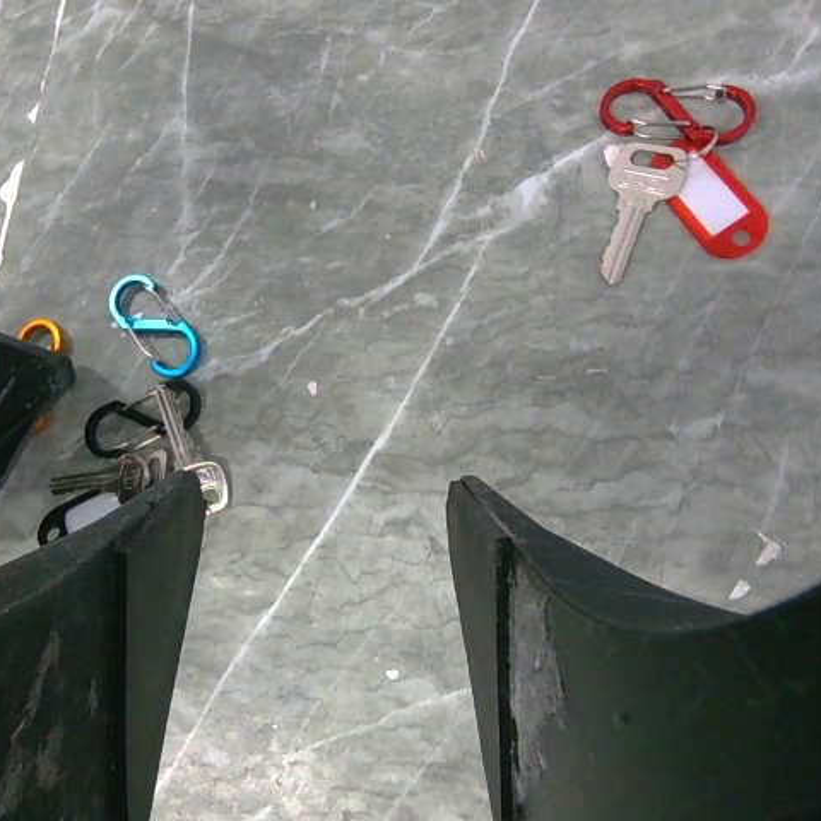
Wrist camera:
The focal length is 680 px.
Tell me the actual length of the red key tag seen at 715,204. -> The true length of the red key tag seen at 715,204, not its pixel size, is 3.5 centimeters.
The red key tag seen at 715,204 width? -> The span of the red key tag seen at 715,204 from edge to edge is 2.3 centimeters.
